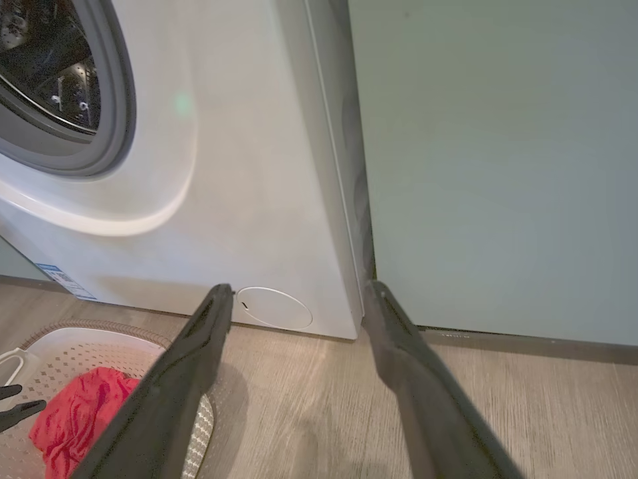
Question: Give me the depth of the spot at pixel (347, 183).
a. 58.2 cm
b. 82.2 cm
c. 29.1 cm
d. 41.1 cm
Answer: c. 29.1 cm

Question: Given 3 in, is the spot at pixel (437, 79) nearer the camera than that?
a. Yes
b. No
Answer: b. No

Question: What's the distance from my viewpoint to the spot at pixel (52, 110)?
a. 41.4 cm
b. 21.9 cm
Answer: a. 41.4 cm

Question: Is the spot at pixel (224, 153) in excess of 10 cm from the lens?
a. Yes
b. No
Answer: a. Yes

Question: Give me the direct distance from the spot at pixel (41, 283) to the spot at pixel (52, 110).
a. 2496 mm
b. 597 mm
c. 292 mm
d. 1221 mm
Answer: b. 597 mm

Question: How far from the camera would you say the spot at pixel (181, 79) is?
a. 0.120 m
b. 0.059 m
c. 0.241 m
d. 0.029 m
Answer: c. 0.241 m

